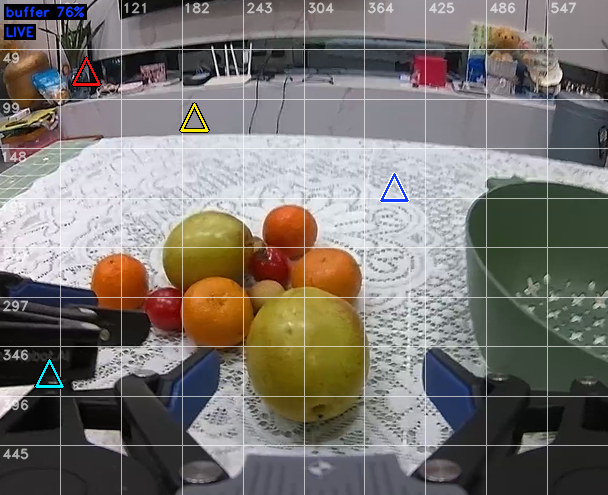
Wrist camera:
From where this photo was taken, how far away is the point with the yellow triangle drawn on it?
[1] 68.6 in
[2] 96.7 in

1

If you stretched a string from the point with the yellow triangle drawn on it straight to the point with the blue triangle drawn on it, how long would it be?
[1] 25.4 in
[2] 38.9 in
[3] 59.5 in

3

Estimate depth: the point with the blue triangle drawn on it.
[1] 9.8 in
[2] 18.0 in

2

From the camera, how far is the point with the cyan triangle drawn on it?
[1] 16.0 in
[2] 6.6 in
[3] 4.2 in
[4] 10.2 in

3

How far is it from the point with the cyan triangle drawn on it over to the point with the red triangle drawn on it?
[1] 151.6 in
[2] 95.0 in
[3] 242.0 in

2

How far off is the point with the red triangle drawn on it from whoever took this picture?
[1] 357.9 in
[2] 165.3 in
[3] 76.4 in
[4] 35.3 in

3

